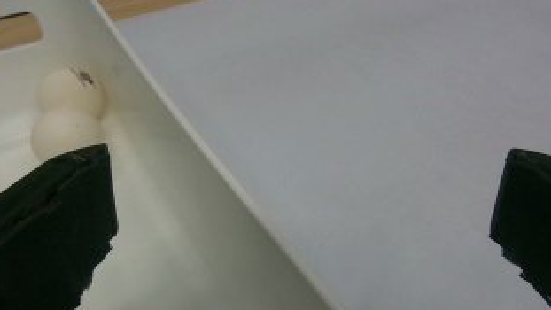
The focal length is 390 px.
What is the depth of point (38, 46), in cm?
24.8
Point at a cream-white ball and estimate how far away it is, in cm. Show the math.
Location: (69, 89)
Opposite edges: (40, 86), (101, 94)
Apparent span = sqrt((101 - 40)**2 + (94 - 86)**2) = 62 px
Physical span ~ 3.7 cm
Distance from the camera = focal length * physical span / apparent span = 390 * 3.7 / 62 = 23.3 cm
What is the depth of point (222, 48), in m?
0.348
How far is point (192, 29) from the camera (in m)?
0.369
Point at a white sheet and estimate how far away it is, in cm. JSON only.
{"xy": [362, 77], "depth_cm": 32.9}
